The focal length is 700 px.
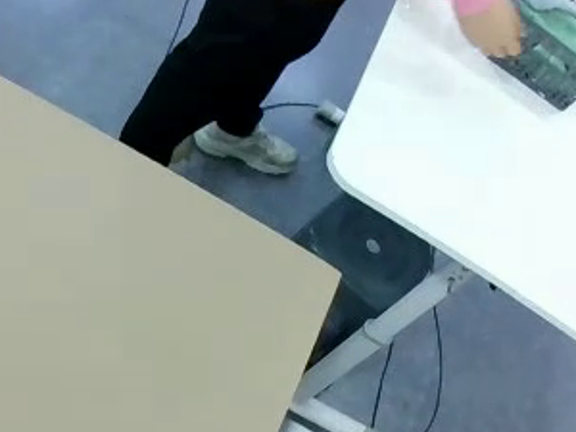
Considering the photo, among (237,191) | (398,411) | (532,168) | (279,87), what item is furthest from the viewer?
(279,87)

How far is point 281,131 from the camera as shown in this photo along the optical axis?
7.156 ft

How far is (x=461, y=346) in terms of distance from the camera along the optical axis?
200.4cm

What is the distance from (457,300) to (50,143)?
1.567 meters

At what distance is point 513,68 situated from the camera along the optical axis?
4.080 feet

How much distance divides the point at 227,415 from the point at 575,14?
3.390 feet

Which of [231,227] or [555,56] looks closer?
[231,227]

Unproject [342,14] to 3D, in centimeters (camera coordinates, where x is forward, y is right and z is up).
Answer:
(262.9, 22.5, 78.0)

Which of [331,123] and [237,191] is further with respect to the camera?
[331,123]

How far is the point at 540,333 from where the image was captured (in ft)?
7.122

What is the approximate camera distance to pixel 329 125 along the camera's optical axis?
2.275 m

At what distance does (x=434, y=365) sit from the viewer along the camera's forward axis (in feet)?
6.318

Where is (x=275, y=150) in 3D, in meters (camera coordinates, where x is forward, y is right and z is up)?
(2.017, -0.034, 0.190)

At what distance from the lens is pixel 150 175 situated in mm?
810

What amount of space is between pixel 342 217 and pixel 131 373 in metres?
0.897

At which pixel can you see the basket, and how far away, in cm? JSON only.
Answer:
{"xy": [565, 10], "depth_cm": 125.4}

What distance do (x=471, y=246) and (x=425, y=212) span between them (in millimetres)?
83

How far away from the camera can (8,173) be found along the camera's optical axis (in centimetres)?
73.4
